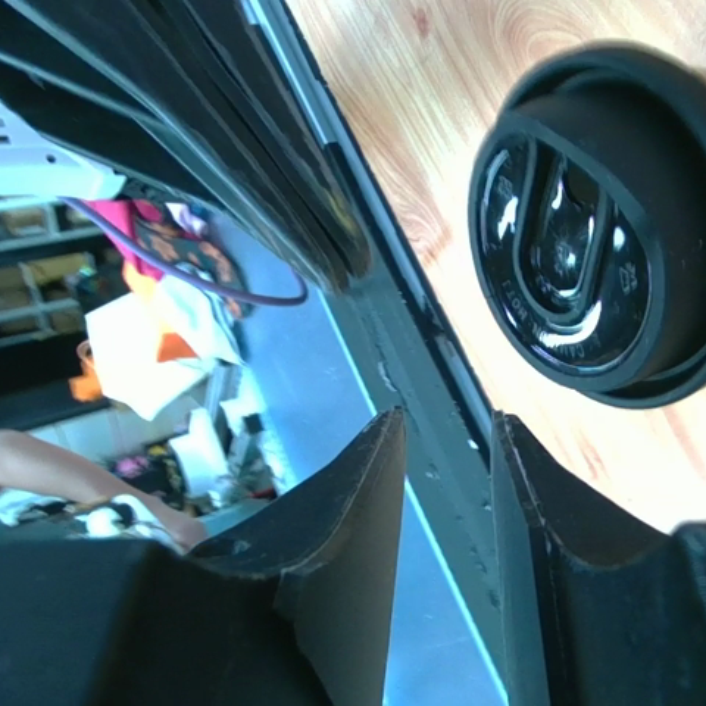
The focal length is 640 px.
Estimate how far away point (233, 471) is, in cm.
105.4
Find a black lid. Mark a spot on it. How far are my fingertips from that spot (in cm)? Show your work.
Where the fingertips would meet: at (445, 423), depth ≈ 14.9 cm
Black lid: at (622, 239), depth ≈ 13.2 cm
Ahead = object depth − fingertip depth = 13.2 − 14.9 = -1.7 cm
Right of the fingertips ≈ 3.7 cm
Down from the fingertips ≈ -4.0 cm
Total distance = √(ahead² + right² + down²) = √((-1.7)² + 3.7² + (-4.0)²) = 5.7 cm
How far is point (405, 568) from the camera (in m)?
0.586
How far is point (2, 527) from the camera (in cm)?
103.8
